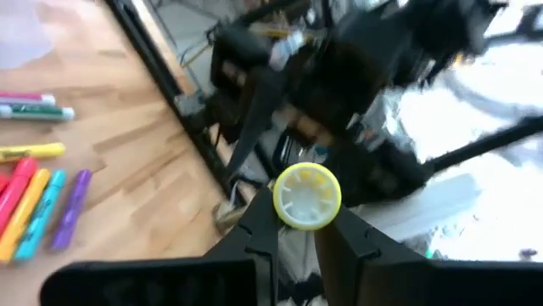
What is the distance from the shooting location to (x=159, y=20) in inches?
106.52

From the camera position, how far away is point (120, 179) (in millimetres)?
474

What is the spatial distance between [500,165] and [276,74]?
4304 mm

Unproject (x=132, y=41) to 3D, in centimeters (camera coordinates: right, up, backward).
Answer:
(-34.8, 28.1, -67.2)

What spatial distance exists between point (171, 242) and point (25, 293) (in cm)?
23.4

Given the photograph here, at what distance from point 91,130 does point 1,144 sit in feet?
0.434

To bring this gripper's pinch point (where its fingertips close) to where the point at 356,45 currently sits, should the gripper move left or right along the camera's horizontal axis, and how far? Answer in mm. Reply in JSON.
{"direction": "right", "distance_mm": 42}

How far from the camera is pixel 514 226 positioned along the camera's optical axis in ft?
10.664

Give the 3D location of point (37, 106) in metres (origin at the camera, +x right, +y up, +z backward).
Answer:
(-0.329, 0.068, -0.379)

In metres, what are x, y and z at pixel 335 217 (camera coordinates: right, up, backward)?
(0.018, -0.018, -0.082)

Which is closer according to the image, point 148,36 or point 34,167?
point 34,167

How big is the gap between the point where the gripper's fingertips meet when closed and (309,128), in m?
0.124

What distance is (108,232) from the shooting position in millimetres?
413

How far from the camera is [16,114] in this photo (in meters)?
0.354

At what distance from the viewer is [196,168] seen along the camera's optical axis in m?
0.698

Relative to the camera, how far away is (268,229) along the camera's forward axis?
7.2 centimetres

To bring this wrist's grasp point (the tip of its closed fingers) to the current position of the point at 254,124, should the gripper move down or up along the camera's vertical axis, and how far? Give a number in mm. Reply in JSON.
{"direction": "up", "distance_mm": 41}

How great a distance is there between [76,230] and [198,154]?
0.387 m

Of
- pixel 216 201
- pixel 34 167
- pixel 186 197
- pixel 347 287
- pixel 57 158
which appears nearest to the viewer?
pixel 347 287

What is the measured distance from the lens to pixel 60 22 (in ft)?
1.636

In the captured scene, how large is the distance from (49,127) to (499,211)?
437.3 cm

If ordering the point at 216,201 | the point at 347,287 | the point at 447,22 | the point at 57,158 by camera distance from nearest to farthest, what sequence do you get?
the point at 347,287
the point at 447,22
the point at 57,158
the point at 216,201

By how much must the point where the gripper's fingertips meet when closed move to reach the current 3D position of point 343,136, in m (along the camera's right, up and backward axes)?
(0.044, 0.034, -0.105)

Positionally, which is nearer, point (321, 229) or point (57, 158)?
point (321, 229)

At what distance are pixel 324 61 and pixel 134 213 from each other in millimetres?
423

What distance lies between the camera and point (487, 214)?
135.81 inches

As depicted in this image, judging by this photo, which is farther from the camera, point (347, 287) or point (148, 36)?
point (148, 36)
